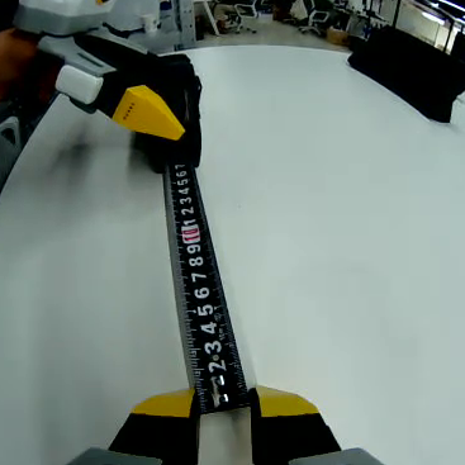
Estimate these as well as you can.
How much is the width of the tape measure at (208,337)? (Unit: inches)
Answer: 1 in
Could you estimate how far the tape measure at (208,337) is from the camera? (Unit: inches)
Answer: 5 in
